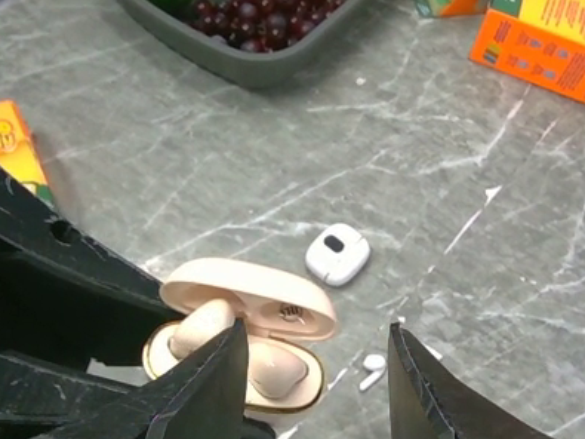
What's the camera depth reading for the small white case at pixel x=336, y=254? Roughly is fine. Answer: 490 mm.
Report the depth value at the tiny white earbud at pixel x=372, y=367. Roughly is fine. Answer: 461 mm.
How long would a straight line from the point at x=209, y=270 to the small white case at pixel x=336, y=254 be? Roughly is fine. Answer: 326 mm.
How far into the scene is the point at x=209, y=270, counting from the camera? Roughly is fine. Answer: 170 mm.
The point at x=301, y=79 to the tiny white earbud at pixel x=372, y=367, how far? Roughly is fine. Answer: 304 mm.
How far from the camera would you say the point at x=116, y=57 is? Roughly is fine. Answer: 609 mm.
